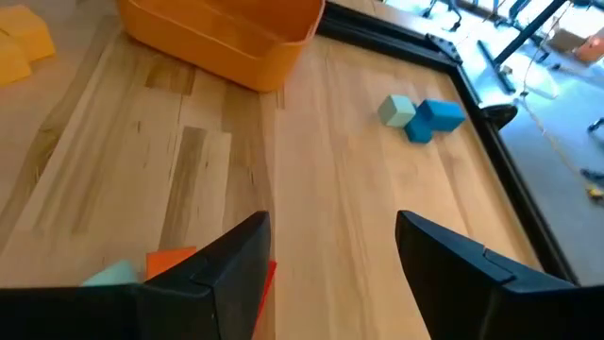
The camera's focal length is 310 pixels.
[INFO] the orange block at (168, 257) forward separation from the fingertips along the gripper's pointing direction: 3 inches
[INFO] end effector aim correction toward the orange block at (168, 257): left: 4 inches, down: 3 inches
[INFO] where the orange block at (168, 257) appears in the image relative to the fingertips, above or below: below
